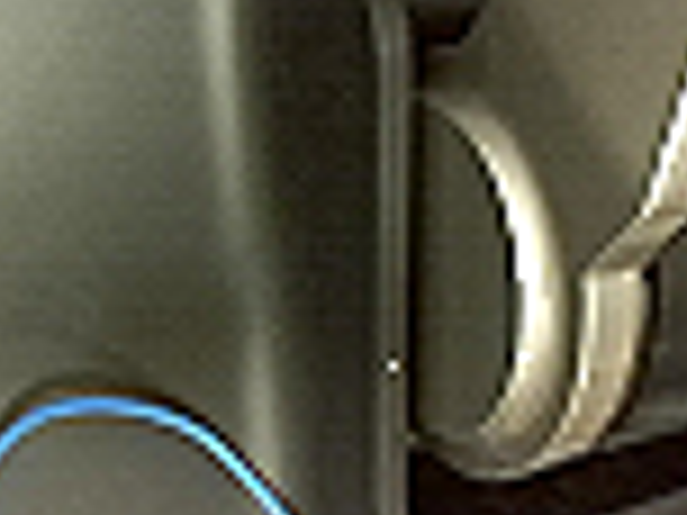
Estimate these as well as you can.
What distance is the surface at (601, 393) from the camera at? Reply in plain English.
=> Relative to the camera, the surface at (601, 393) sits at a depth of 201 millimeters.
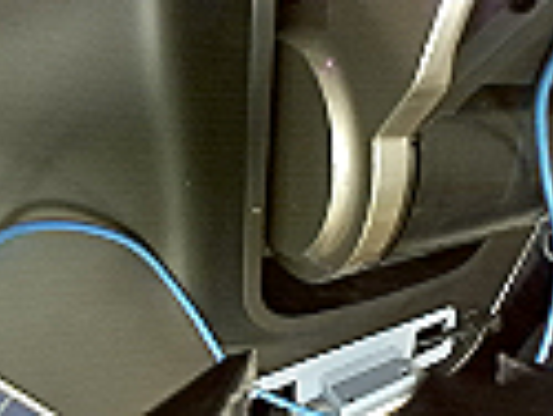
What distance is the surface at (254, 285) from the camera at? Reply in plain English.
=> Relative to the camera, the surface at (254, 285) sits at a depth of 205 millimeters.
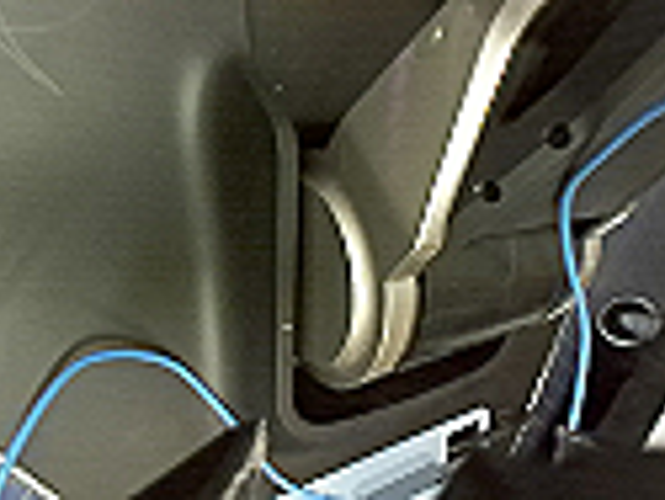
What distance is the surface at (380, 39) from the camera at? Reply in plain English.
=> Relative to the camera, the surface at (380, 39) sits at a depth of 332 millimeters.
